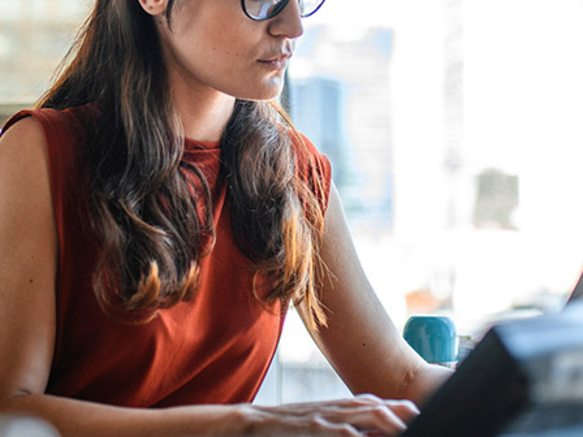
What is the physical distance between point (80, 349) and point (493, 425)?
0.79 m

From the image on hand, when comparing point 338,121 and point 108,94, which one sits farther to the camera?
point 338,121

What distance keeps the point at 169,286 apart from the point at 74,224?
0.14 m

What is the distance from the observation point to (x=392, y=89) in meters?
1.88

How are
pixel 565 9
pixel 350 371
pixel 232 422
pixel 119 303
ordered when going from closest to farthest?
pixel 232 422
pixel 119 303
pixel 350 371
pixel 565 9

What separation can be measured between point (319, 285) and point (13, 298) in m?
0.50

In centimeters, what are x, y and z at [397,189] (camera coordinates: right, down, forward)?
(20, -6, 188)

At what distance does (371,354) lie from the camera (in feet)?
4.66

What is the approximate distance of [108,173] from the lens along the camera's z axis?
126 cm

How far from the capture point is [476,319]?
1.83 metres

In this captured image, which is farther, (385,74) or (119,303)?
(385,74)

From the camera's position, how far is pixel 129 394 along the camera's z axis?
1.24 metres

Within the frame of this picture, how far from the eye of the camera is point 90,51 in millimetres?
1443

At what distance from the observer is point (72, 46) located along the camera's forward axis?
1.50m

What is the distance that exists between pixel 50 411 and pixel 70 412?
0.03 metres

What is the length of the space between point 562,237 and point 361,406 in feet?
3.11

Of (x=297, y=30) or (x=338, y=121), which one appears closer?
(x=297, y=30)

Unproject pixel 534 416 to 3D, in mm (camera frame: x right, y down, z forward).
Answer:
(126, 103, 533)

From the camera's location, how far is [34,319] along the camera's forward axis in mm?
1139

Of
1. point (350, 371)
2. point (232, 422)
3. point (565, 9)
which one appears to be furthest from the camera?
point (565, 9)

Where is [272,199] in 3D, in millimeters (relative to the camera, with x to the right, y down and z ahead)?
(-27, -27, 1396)

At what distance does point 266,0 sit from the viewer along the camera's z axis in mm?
1301

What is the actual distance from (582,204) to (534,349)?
4.05 ft
